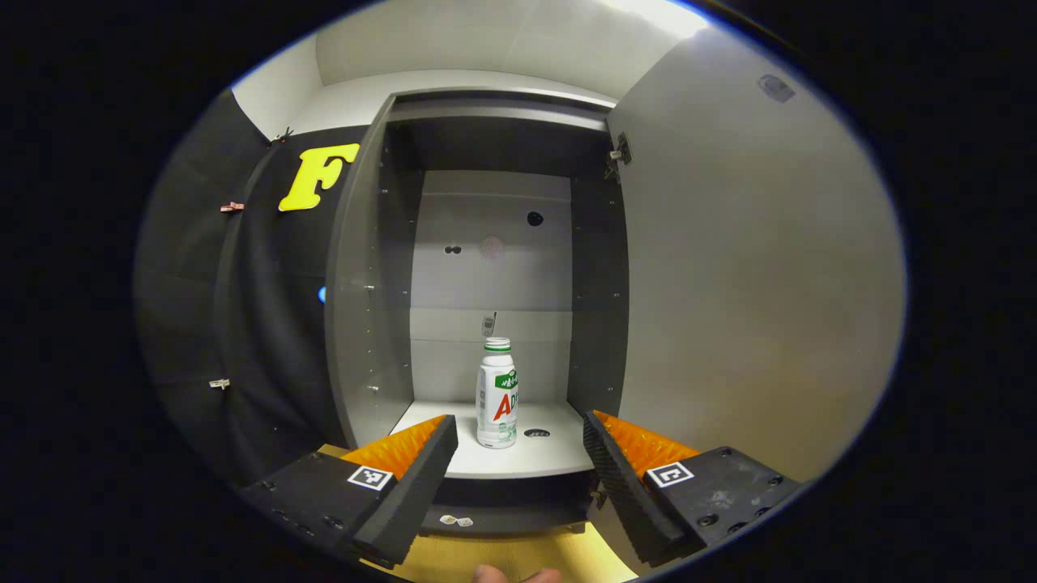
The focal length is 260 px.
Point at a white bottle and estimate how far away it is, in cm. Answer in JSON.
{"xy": [496, 393], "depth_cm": 35.5}
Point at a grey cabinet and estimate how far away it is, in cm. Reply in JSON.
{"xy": [369, 283], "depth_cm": 32.8}
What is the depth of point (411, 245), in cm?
51.8
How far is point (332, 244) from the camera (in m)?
0.238
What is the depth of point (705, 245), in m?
0.181
